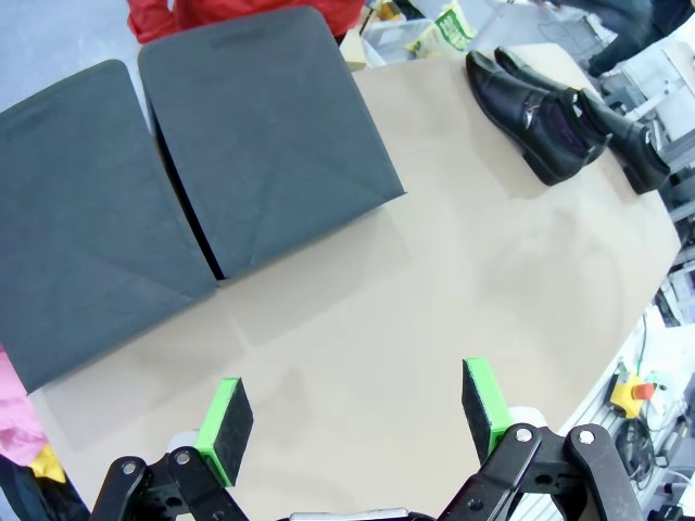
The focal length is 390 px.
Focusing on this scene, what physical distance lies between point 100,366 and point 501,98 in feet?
2.17

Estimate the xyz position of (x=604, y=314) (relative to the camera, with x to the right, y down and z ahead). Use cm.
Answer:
(42.7, 8.0, 56.2)

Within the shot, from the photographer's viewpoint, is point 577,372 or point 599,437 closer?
point 599,437

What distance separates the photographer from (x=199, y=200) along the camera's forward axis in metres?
0.33

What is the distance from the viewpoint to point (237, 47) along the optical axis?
349 millimetres

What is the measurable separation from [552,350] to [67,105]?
2.151 feet

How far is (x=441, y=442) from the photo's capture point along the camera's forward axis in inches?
16.53

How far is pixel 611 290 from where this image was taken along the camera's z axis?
1.920 feet

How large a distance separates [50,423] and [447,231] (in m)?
0.52

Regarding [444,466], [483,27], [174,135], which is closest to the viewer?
[174,135]

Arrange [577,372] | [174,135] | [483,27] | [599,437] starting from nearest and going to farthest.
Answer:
[599,437]
[174,135]
[577,372]
[483,27]

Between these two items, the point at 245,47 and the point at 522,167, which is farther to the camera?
the point at 522,167

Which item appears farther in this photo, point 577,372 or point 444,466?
point 577,372

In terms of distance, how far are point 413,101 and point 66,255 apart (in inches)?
19.45

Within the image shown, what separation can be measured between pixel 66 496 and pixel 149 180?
74.8 centimetres

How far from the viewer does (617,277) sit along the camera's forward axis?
1.966 ft

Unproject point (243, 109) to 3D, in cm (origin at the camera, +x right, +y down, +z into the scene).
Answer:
(-10.3, -15.3, 35.2)

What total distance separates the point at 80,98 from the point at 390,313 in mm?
398

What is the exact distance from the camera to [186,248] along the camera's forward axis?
32.6 centimetres

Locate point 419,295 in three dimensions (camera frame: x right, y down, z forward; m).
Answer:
(0.083, 0.034, 0.463)

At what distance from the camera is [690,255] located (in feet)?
6.27

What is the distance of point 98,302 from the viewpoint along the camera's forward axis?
29.2cm

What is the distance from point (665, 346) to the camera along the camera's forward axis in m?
0.68
